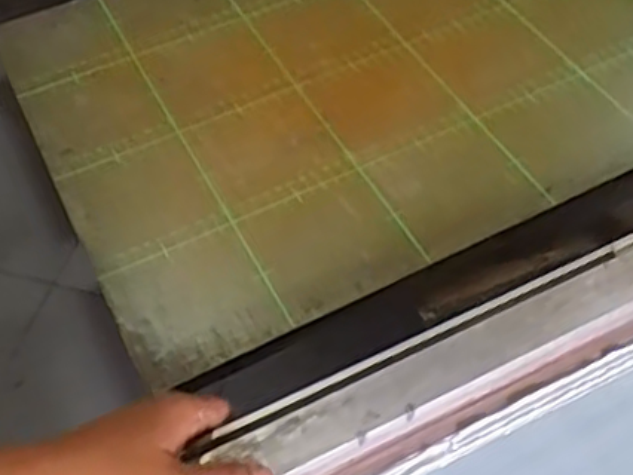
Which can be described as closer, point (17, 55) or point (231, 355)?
point (231, 355)

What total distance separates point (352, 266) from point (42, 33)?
1.182 feet

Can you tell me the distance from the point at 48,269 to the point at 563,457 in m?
1.379

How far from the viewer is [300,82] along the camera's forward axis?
0.678 meters

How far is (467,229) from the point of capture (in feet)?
1.928

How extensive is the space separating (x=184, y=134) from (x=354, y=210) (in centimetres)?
14.6

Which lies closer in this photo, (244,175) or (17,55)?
(244,175)

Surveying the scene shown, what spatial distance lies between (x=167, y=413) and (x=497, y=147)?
0.327 metres

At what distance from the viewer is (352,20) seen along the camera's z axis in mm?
719

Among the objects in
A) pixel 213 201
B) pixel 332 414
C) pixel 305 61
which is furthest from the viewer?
pixel 305 61

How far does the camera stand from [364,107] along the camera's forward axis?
2.174 feet

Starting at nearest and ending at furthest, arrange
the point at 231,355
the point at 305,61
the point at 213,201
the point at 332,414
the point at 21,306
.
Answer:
the point at 332,414 → the point at 231,355 → the point at 213,201 → the point at 305,61 → the point at 21,306

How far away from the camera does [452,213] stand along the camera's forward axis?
0.598 m

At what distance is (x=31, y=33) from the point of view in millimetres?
730

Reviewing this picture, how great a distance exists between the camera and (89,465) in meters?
0.411

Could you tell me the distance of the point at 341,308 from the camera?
22.09 inches

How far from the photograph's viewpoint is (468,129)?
64.7cm

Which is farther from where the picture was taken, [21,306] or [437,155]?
[21,306]

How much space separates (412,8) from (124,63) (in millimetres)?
248

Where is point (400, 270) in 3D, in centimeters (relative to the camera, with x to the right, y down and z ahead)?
(5.6, 2.2, 57.5)

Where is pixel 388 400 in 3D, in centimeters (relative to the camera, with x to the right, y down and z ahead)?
(4.0, 9.0, 47.7)

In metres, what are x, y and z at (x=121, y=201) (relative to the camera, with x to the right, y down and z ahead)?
(-0.141, -0.026, 0.616)

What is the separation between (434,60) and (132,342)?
0.332 meters
